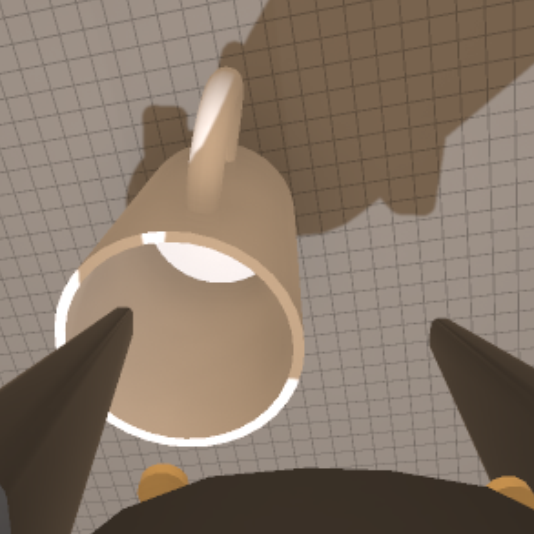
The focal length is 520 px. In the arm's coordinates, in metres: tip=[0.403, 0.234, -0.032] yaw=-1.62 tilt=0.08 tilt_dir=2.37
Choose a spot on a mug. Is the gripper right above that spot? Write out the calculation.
Mug: at (199, 297)
Spot straight below the gripper: (281, 303)
Gap right in the picture ≈ -0.033 m
Gap up in the picture ≈ -0.047 m
Picture right, in the arm's axes = (cos(yaw), sin(yaw)) = (cos(-1.62), sin(-1.62)) = (-0.049, -0.999)
Picture up, in the arm's axes = (-sin(yaw), cos(yaw)) = (0.999, -0.049)
Move = gap right × picture right + gap up × picture up = -0.033 × (-0.049, -0.999) + (-0.047) × (0.999, -0.049) = (-0.045, 0.035) m
Goal = tip + move = (0.403, 0.234) + (-0.045, 0.035) = (0.358, 0.269) m
Length of the move = √((-0.045)² + 0.035²) = 0.057 m
Lined up (within 0.02 m)? 0.057 ≥ 0.02, so no
